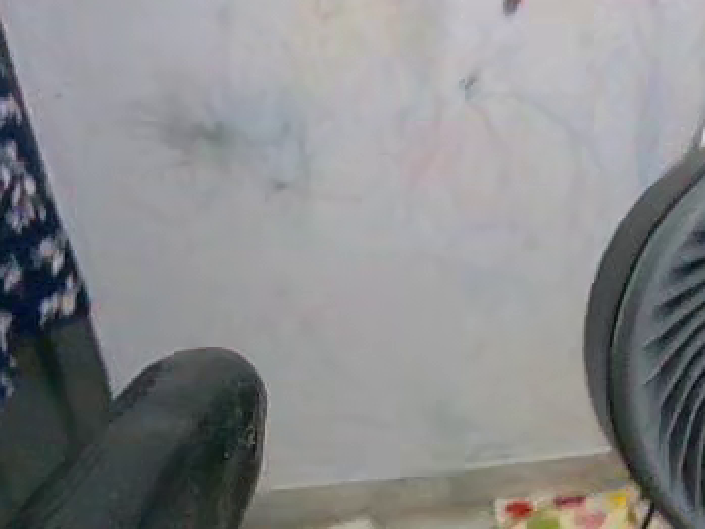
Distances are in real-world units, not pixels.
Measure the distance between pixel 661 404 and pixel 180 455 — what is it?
1.307 feet

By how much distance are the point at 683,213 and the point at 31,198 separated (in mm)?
900

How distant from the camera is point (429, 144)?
129.8cm

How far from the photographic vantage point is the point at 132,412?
0.271 ft

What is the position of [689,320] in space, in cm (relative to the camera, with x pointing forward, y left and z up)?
(41.8, -17.8, -2.9)

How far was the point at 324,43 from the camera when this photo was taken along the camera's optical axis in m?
1.27

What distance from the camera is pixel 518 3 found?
48.83 inches

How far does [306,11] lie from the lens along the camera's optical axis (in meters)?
1.26

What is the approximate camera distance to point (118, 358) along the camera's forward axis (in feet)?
4.62

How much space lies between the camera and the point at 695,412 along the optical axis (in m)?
0.43

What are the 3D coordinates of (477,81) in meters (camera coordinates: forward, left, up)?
(1.272, -0.192, 0.276)

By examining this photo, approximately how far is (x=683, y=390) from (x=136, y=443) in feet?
1.32

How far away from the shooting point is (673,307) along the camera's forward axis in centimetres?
41.8

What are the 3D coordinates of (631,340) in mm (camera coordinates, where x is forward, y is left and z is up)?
(417, -146, -39)

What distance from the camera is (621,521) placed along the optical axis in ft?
4.26
